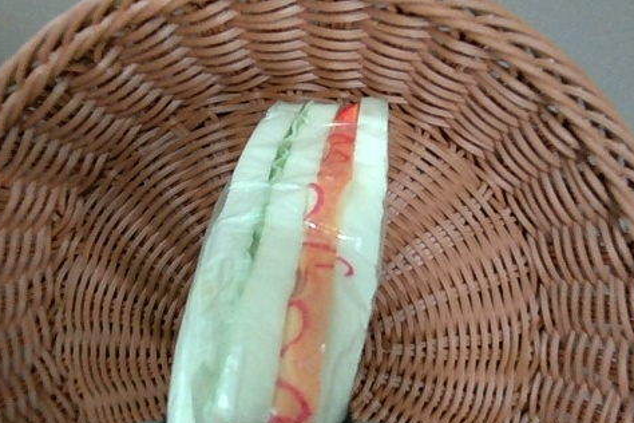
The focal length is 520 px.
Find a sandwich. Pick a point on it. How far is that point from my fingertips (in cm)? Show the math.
Where the fingertips would meet: at (268, 398), depth: about 16.3 cm
Sandwich: at (284, 304), depth: about 13.8 cm
Ahead = object depth - fingertip depth = 13.8 - 16.3 = -2.5 cm
Right of the fingertips: about 0.6 cm
Down from the fingertips: about -3.3 cm
Straight-line distance = sqrt(ahead^2 + right^2 + down^2) = sqrt((-2.5)^2 + 0.6^2 + (-3.3)^2) = 4.2 cm
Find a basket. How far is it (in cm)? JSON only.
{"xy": [518, 267], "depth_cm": 22.5}
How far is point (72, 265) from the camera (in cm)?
23.5
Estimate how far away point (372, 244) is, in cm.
15.5
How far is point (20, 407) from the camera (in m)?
0.226
